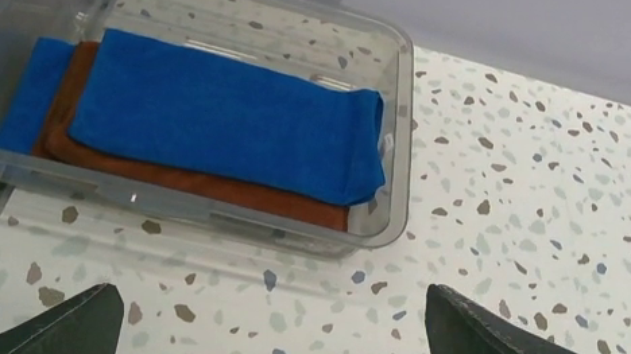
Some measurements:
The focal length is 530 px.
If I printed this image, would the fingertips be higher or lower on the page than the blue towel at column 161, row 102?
The fingertips are lower in the image.
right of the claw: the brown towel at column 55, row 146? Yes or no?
No.
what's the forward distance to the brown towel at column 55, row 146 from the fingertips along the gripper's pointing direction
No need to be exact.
27 cm more.
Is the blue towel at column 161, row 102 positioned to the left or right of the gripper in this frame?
Left, that's it.
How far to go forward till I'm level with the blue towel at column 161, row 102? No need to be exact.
Around 33 cm to go.
